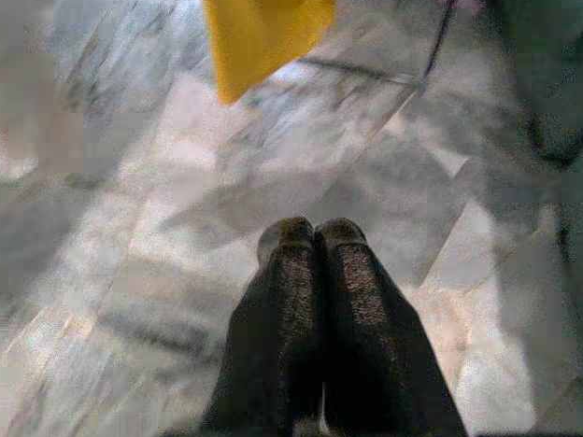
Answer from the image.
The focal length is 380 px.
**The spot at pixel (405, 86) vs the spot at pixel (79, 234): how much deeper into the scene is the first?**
331 mm.

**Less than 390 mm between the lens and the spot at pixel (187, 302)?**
No.

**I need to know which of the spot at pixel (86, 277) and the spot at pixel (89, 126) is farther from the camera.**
The spot at pixel (89, 126).

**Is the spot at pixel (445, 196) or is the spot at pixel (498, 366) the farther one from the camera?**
The spot at pixel (445, 196).

